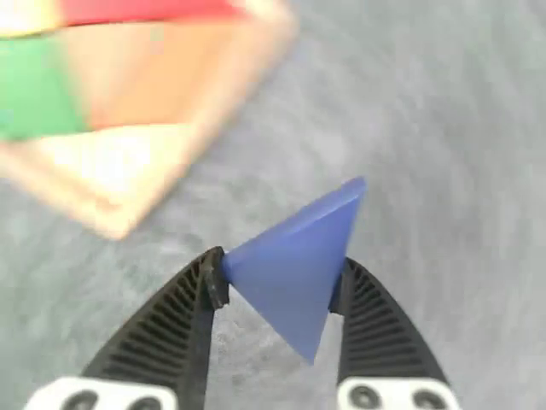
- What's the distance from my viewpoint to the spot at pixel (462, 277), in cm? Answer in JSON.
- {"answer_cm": 22.4}
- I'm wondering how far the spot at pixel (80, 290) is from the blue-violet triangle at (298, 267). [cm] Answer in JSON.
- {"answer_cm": 12.6}
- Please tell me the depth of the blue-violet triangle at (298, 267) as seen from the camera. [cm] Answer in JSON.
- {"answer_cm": 11.5}
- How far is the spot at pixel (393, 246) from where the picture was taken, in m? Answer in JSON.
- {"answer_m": 0.208}
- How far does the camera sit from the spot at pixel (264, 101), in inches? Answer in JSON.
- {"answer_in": 6.6}
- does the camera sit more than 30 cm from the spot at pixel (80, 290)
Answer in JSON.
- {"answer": false}
